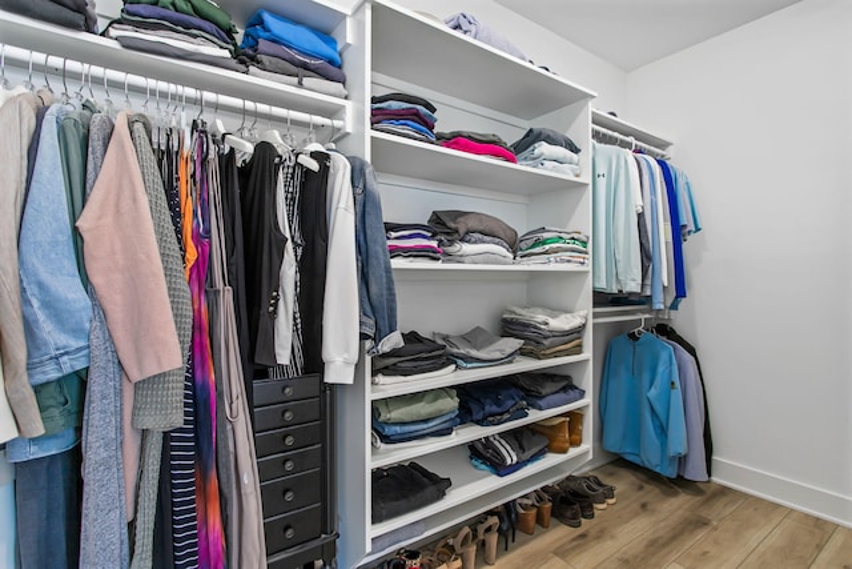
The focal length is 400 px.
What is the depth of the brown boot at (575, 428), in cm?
191.7
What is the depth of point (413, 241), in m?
1.431
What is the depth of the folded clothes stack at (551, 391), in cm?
184.1
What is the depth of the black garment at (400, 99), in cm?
140.3
